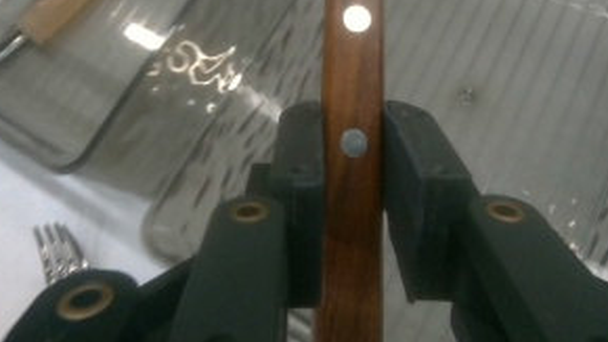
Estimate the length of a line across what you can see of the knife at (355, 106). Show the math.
Physical size ≈ 1.1 cm
Edges: (323, 106), (381, 107)
Size in pixels = √((381 - 323)² + (107 - 106)²) = 58 px
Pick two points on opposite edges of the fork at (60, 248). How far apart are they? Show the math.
Physical size ≈ 1.9 cm
Edges: (41, 256), (76, 242)
Size in pixels = √((76 - 41)² + (256 - 242)²) = 38 px
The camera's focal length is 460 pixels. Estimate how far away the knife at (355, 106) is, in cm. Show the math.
Depth = focal length × physical size / size in pixels = 460 × 1.1 / 58 = 8.7 cm
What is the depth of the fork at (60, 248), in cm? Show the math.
Depth = focal length × physical size / size in pixels = 460 × 1.9 / 38 = 23.0 cm
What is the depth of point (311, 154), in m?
0.075
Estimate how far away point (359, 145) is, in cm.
8.6
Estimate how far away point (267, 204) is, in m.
0.068
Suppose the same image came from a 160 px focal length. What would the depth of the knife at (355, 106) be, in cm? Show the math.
Depth = focal length × physical size / size in pixels = 160 × 1.1 / 58 = 3.0 cm
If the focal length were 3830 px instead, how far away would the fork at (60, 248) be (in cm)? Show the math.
Depth = focal length × physical size / size in pixels = 3830 × 1.9 / 38 = 191.5 cm
